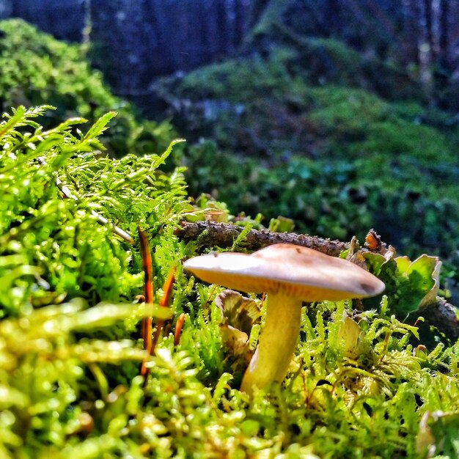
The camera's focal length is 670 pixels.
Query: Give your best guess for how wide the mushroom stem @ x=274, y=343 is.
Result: 0.3 in
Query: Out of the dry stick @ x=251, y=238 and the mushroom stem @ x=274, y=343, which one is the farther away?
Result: the dry stick
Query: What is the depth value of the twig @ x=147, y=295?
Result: 6.2 in
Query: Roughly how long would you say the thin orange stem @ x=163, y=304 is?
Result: 0.8 in
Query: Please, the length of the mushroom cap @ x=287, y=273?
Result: 1.7 in
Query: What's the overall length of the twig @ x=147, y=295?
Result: 1.4 in
